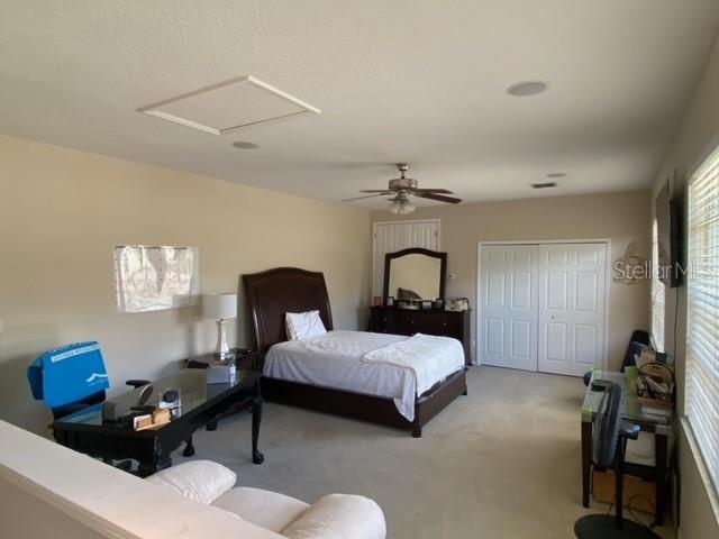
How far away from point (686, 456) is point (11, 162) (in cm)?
468

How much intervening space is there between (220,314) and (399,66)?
123 inches

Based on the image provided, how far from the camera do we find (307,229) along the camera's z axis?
6.12 metres

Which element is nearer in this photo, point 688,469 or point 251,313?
point 688,469

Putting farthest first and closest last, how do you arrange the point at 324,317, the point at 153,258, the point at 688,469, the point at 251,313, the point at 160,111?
the point at 324,317 > the point at 251,313 > the point at 153,258 > the point at 160,111 > the point at 688,469

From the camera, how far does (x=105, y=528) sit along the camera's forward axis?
1.10m

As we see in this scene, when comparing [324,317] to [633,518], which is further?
[324,317]

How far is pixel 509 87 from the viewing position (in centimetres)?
220

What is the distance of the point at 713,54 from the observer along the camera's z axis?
1.75 meters

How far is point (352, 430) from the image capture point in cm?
411

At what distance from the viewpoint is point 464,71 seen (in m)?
2.02

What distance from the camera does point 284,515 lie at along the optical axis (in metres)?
1.88

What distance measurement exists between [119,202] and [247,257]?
5.39 feet

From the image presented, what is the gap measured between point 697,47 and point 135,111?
2898 mm

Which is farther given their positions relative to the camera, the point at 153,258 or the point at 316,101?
the point at 153,258

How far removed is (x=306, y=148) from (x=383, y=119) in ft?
3.03

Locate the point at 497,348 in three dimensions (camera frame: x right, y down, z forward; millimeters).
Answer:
(2134, 1228, 6562)

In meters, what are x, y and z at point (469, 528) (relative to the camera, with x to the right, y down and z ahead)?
(0.68, 1.61, 2.63)

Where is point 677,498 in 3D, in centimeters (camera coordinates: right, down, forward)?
(189, 135, 251)

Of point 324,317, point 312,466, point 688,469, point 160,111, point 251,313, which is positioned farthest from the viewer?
point 324,317

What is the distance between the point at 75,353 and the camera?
299 cm

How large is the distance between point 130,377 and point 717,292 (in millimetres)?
4310

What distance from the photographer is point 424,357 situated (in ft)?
14.2
